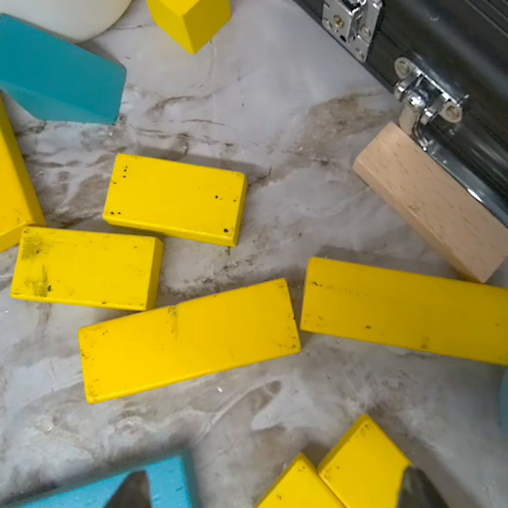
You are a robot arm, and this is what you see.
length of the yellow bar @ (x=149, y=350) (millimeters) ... 90
